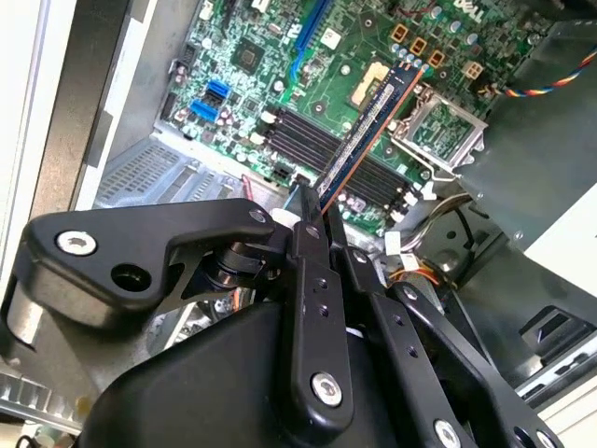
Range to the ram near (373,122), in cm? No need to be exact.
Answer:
14cm
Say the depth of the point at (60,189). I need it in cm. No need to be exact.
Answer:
19cm
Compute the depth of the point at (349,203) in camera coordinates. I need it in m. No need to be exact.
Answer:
0.35m
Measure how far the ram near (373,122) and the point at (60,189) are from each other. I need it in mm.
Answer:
164mm
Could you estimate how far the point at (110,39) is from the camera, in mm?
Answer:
158mm
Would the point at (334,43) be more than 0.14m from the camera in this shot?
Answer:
yep
